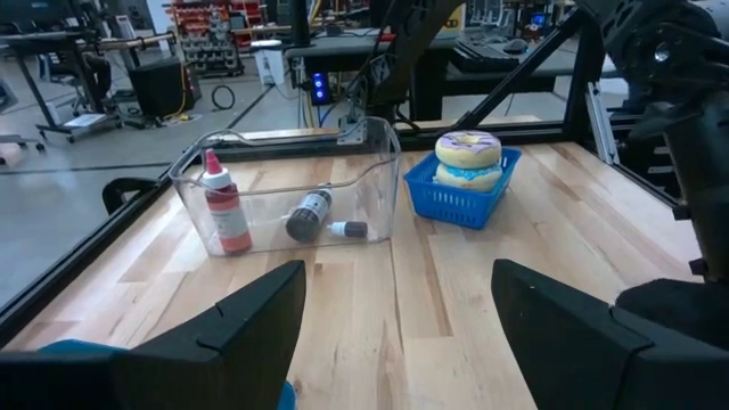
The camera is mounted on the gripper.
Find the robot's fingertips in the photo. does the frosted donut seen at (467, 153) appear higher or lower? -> Higher
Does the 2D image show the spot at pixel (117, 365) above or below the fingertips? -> Below
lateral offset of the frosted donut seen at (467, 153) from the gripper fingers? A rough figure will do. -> Right: 108 millimeters
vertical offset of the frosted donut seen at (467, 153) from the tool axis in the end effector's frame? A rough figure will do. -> Down: 33 millimeters
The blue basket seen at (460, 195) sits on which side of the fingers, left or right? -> Right
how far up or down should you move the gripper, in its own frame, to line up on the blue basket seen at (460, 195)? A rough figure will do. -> Down: 77 millimeters
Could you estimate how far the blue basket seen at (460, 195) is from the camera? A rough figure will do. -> Approx. 432 millimeters
